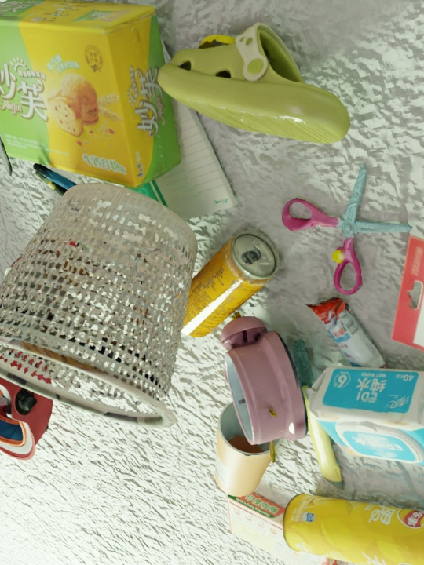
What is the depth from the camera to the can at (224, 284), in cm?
76.4
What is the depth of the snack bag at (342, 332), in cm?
71.3
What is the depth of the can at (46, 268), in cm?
91.7
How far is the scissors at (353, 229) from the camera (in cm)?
66.1
